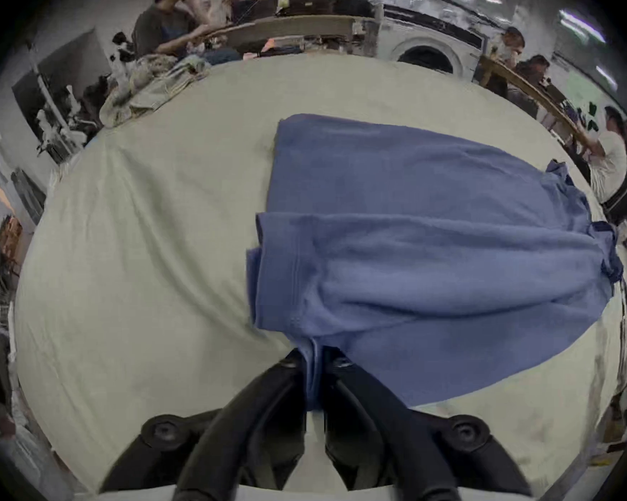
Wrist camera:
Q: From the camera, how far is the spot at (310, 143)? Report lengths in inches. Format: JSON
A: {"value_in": 6.5}
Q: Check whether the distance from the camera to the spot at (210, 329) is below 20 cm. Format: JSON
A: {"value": true}
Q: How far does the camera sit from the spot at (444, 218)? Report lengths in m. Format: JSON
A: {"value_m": 0.142}
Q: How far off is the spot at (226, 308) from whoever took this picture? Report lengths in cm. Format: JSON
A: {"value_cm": 11.3}
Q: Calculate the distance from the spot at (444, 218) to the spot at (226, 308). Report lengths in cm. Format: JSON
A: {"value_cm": 17.3}
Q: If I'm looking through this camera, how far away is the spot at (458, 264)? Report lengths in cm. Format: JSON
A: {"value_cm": 13.2}
